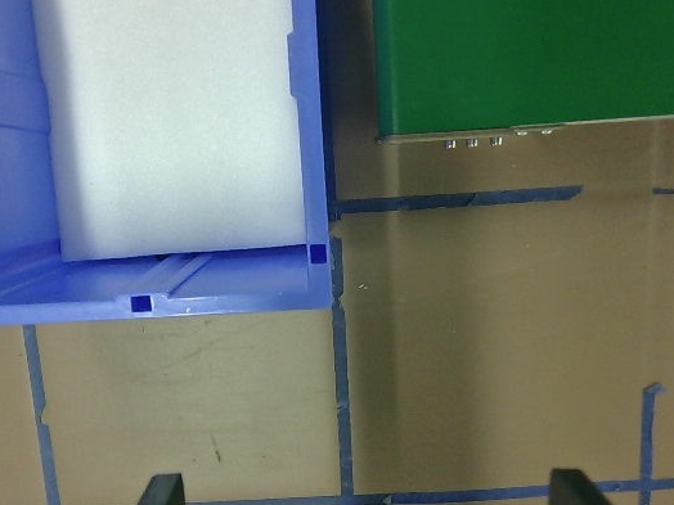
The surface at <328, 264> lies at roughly 31.6 cm from the camera.
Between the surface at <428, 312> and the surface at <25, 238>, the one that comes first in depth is the surface at <25, 238>.
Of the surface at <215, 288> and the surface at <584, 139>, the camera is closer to the surface at <215, 288>.
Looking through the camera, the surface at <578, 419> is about 47.3 cm away.
